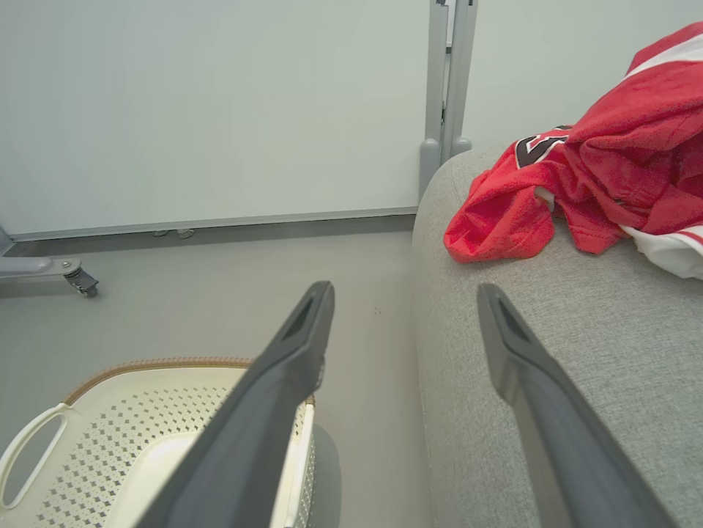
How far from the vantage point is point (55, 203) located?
805mm

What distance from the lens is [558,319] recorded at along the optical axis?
8.69 inches

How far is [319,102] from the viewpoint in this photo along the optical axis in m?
0.67

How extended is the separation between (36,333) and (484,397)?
2.814ft

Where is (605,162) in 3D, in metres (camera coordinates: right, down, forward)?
(0.164, -0.066, 0.214)

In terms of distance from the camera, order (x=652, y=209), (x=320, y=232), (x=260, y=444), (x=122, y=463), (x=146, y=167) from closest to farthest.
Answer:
(x=260, y=444), (x=652, y=209), (x=122, y=463), (x=146, y=167), (x=320, y=232)

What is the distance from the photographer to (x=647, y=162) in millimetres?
205

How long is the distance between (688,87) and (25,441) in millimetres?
617

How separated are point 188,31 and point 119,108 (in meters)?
0.20

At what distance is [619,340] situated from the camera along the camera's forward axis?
19.5cm

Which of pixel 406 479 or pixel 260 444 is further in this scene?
pixel 406 479

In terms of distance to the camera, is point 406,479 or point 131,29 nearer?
point 406,479

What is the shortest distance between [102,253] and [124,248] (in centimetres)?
4.8

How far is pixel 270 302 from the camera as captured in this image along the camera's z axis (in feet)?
2.40

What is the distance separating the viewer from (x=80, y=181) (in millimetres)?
775

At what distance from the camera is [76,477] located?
43.0 cm

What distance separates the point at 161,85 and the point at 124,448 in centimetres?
57.9

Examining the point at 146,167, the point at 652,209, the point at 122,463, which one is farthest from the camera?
the point at 146,167

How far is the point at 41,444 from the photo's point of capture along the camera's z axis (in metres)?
0.56

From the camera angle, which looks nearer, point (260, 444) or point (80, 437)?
point (260, 444)

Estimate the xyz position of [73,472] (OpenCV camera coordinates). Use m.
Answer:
(-0.318, 0.240, 0.433)

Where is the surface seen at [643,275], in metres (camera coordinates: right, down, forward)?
(0.196, 0.008, 0.220)

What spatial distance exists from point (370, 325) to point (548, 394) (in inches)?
23.66
